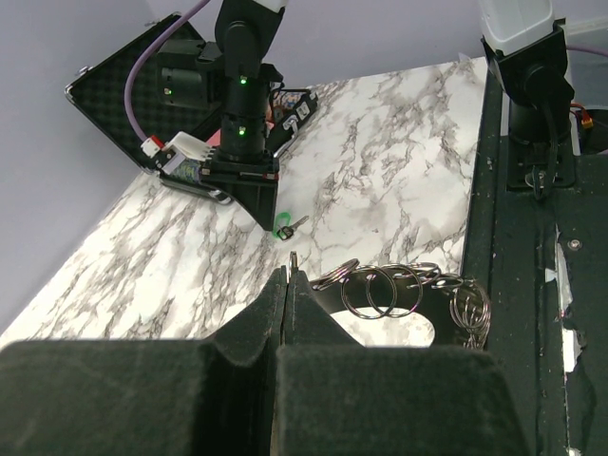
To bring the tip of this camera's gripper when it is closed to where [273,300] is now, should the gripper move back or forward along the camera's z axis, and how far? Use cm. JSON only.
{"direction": "back", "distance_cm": 4.0}

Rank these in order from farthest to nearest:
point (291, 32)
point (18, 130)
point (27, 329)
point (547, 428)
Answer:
point (291, 32), point (18, 130), point (27, 329), point (547, 428)

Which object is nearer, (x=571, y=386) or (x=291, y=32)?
(x=571, y=386)

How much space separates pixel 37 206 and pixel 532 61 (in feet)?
2.64

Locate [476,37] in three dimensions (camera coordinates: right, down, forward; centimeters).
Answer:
(31.7, -36.4, 68.6)

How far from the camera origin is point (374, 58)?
2.545 ft

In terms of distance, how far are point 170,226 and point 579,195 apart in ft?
1.97

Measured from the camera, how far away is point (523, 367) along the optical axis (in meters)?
0.32

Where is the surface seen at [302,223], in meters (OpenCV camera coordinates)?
(-0.006, -0.013, 0.540)

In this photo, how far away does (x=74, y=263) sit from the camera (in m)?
0.69

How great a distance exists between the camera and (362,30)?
2.438 ft

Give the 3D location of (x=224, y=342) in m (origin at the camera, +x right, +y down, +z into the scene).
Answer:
(-0.017, 0.023, 0.077)

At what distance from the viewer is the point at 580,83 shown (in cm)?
52.4

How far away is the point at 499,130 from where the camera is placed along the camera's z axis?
0.53 metres

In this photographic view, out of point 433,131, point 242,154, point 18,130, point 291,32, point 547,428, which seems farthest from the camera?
point 291,32

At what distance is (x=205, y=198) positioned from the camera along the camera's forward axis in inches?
26.56

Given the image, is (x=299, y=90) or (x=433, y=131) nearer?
(x=433, y=131)

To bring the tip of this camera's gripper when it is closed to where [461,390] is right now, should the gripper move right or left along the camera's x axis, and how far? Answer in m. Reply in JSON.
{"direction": "right", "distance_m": 0.019}

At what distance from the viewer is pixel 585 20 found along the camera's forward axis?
24.10 inches

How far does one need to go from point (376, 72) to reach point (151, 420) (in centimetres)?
86.3

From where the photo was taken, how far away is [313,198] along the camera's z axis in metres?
0.57

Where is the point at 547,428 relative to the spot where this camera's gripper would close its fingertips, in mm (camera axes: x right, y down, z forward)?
(194, 134, 136)

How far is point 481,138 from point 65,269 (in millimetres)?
753

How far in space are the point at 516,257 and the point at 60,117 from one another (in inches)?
31.84

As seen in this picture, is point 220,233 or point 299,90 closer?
point 220,233

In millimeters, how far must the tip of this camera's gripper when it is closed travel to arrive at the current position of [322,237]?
360

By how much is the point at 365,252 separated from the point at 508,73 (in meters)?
0.25
